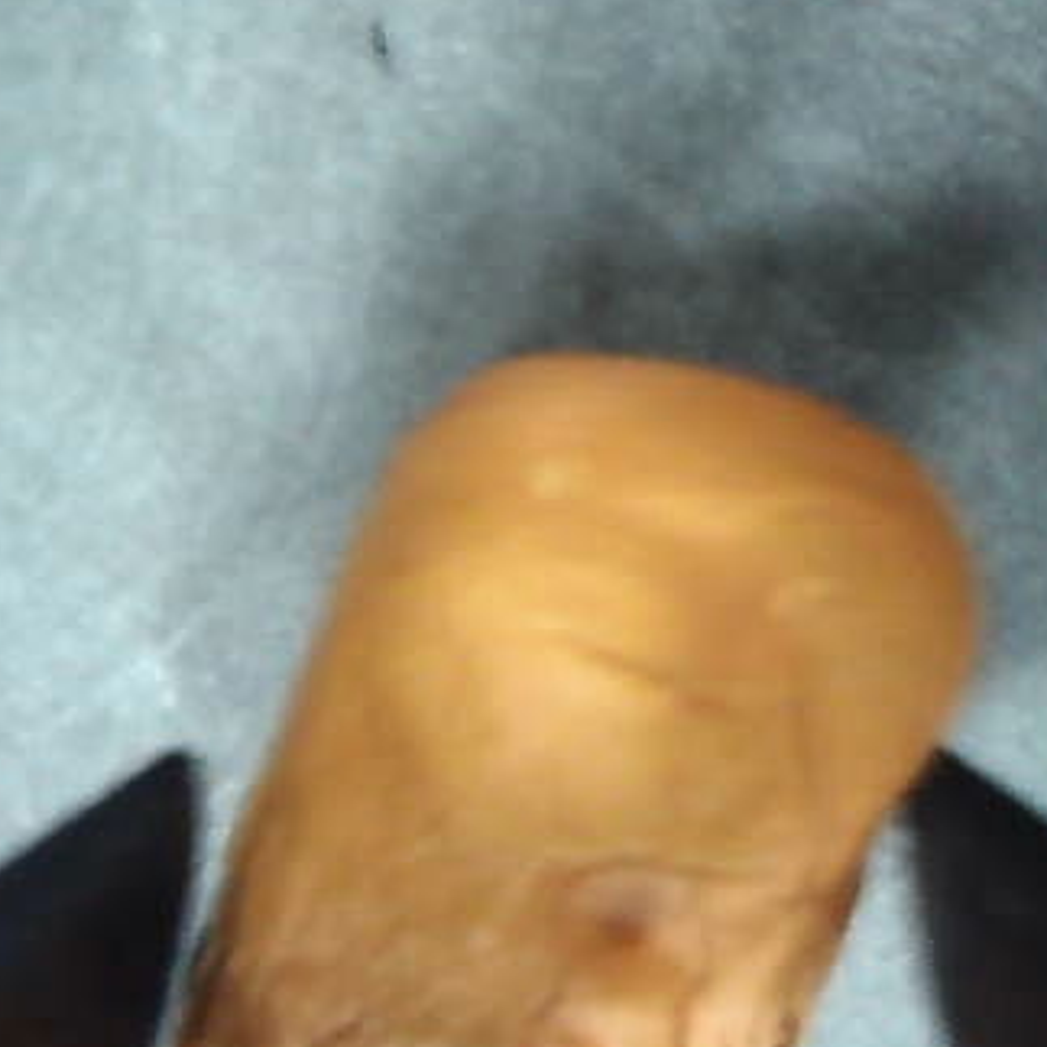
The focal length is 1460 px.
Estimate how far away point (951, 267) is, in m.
0.127
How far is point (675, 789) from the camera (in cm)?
9.3
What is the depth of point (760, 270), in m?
0.129
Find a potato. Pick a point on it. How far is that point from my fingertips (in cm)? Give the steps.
Where the fingertips would meet: at (556, 793), depth ≈ 12.3 cm
Potato: at (585, 611), depth ≈ 9.4 cm
Ahead = object depth - fingertip depth = 9.4 - 12.3 = -2.9 cm
Right of the fingertips ≈ 0.2 cm
Down from the fingertips ≈ -1.9 cm
Total distance = √(ahead² + right² + down²) = √((-2.9)² + 0.2² + (-1.9)²) = 3.5 cm
